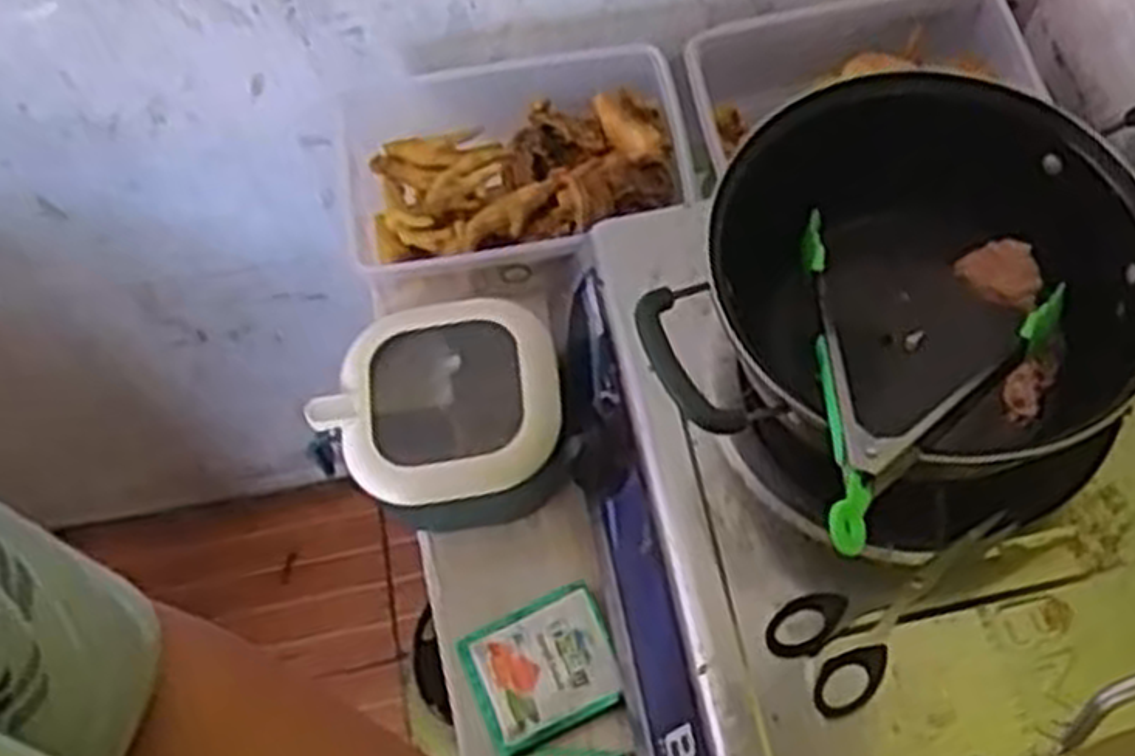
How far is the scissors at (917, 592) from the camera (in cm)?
66.3
